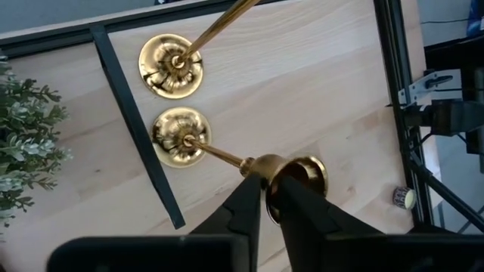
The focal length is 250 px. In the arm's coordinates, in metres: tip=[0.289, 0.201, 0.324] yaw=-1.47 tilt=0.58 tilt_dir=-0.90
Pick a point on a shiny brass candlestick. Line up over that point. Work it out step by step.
Shiny brass candlestick: pixel (180, 131)
Where the gripper would land: (176, 150)
Error right in the picture ≈ 0.004 m
Error up in the picture ≈ 0.020 m
Picture right, in the arm's axes = (cos(yaw), sin(yaw)) = (cos(-1.47), sin(-1.47)) = (0.101, -0.995)
Picture up, in the arm's axes = (-sin(yaw), cos(yaw)) = (0.995, 0.101)
Move = error right × picture right + error up × picture up = 0.004 × (0.101, -0.995) + 0.020 × (0.995, 0.101) = (0.020, -0.002) m
New position = tip + move = (0.289, 0.201) + (0.020, -0.002) = (0.309, 0.199) m
Distance to move = √(0.020² + (-0.002)²) = 0.02010 m
Lined up to begin with (within 0.02 m)? 0.02010 ≥ 0.02, so no
